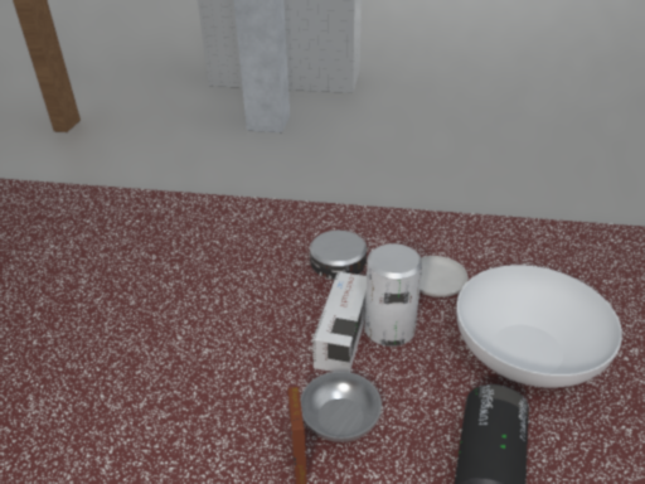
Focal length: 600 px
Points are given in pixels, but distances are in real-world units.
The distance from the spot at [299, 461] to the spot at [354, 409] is 117 millimetres.
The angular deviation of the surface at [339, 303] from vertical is 90°.
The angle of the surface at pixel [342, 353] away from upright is 0°.
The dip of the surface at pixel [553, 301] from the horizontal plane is 44°.
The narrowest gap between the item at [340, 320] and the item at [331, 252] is 39 millimetres.
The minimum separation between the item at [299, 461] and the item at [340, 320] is 105 millimetres.
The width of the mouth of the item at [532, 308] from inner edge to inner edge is 187 millimetres.
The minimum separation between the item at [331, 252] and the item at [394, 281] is 81 millimetres.
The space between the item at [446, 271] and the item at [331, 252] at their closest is 63 millimetres.
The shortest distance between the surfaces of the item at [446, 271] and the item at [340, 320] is 69 millimetres.
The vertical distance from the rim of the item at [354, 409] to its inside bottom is 23 millimetres.
